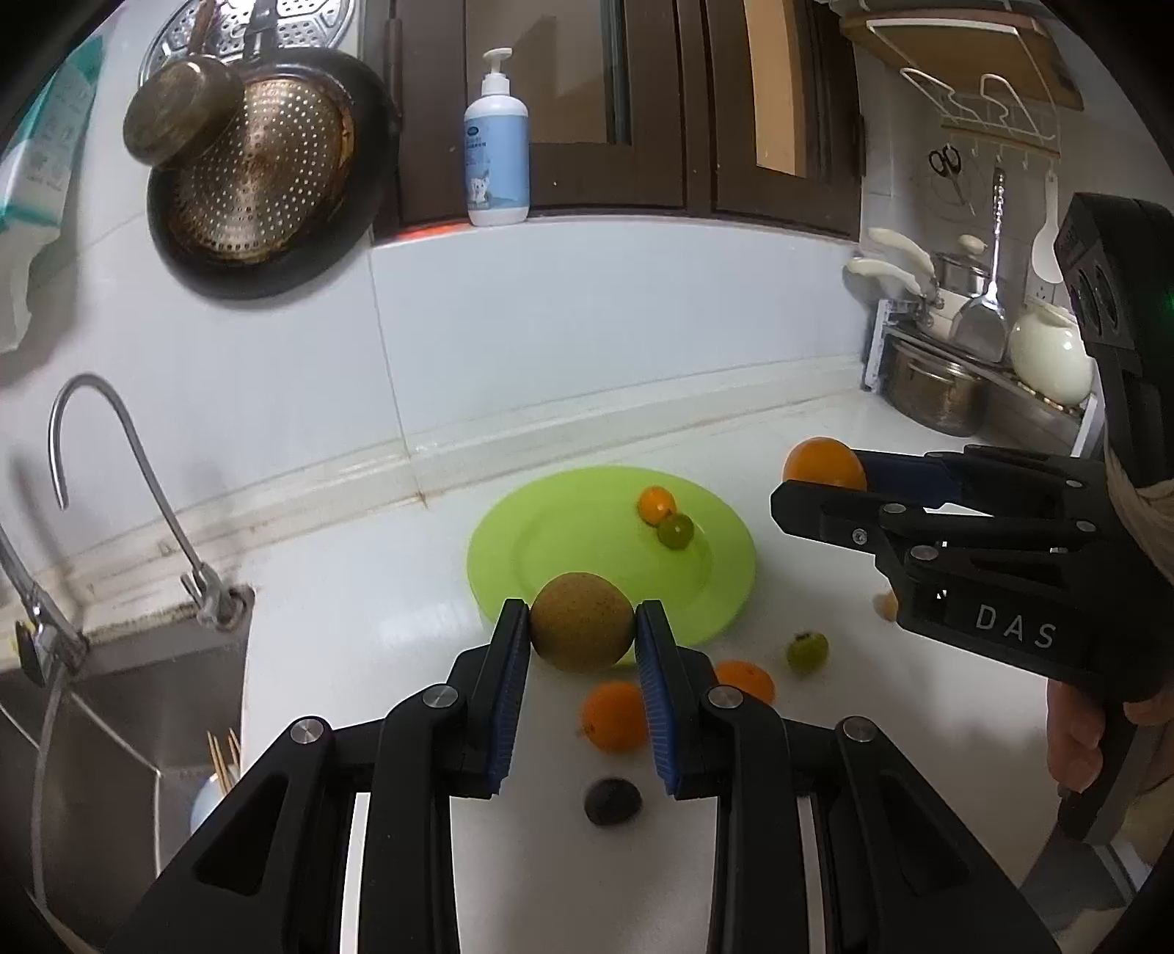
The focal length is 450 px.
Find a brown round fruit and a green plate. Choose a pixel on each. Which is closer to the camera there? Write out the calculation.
Brown round fruit: at (582, 623), depth ≈ 10.8 cm
Green plate: at (698, 601), depth ≈ 29.6 cm
Depths: 10.8 < 29.6
Closer to the camera: brown round fruit
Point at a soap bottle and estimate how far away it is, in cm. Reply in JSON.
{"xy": [497, 147], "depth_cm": 30.1}
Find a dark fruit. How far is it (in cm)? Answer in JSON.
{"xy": [613, 801], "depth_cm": 17.8}
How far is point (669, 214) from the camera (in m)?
0.459
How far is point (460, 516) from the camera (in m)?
0.405
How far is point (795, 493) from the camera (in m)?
0.131
